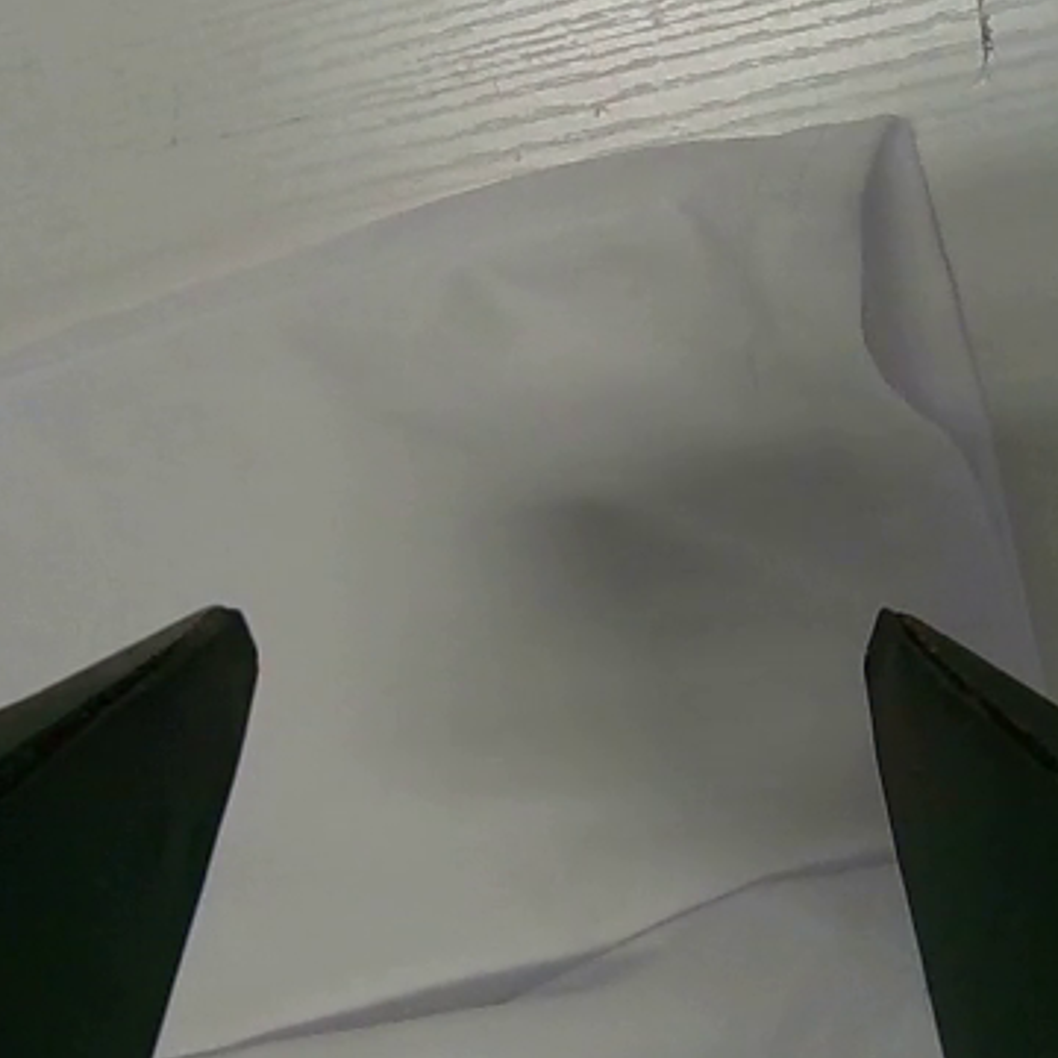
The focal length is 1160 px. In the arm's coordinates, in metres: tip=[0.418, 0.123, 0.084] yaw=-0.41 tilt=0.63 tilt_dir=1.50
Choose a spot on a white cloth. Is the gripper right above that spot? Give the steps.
White cloth: pixel (556, 477)
Spot straight below the gripper: (662, 493)
Offset right in the image ≈ -0.020 m
Offset up in the image ≈ 0.002 m
Image right, in the arm's axes = (cos(yaw), sin(yaw)) = (cos(-0.41), sin(-0.41)) = (0.917, -0.399)
Image up, in the arm's axes = (-sin(yaw), cos(yaw)) = (0.399, 0.917)
Move = offset right · image right + offset up · image up = -0.020 · (0.917, -0.399) + 0.002 · (0.399, 0.917) = (-0.018, 0.010) m
New position = tip + move = (0.418, 0.123) + (-0.018, 0.010) = (0.400, 0.133) m
Distance to move = √((-0.018)² + 0.010²) = 0.021 m
Lined up (within 0.02 m)? 0.021 ≥ 0.02, so no
